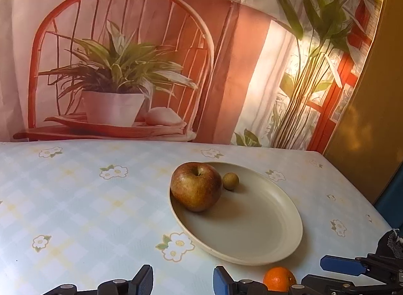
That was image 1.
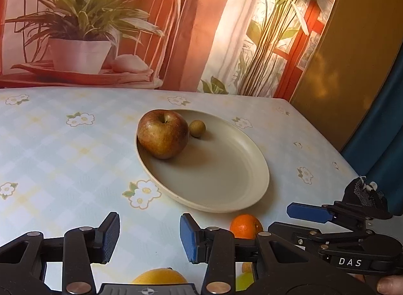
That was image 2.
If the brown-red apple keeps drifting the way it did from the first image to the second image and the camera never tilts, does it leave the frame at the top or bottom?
top
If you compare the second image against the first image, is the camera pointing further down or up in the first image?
up
